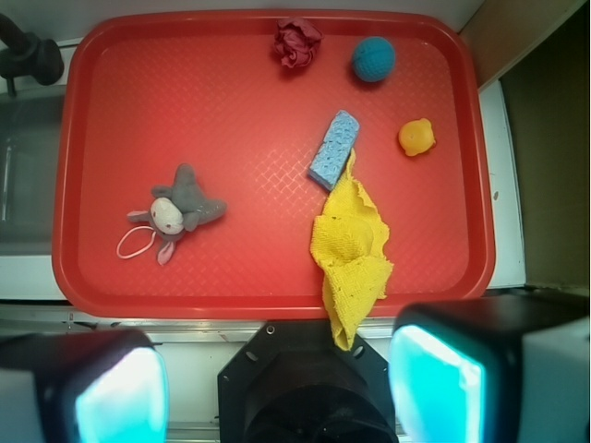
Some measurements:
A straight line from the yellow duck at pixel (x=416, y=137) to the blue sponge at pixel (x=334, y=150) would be 82 mm long.
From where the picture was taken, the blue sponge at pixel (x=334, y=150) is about 272 mm away.
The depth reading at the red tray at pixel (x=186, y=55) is 299 mm.
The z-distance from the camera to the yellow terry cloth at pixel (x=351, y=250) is 253 mm.
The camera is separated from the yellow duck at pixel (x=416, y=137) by 283 mm.
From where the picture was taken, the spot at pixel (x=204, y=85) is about 297 mm away.
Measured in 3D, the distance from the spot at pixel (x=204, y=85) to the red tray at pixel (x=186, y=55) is 39 mm.
